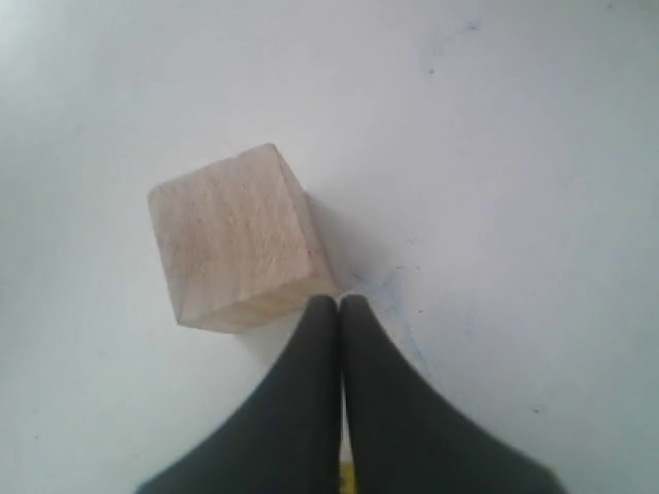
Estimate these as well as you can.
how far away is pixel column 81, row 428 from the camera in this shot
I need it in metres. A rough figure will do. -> 0.25
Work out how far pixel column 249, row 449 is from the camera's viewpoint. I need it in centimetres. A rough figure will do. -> 7
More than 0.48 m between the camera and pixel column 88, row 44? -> No.
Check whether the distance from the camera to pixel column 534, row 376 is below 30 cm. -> Yes.
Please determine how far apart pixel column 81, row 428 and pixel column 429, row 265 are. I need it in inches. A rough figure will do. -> 8
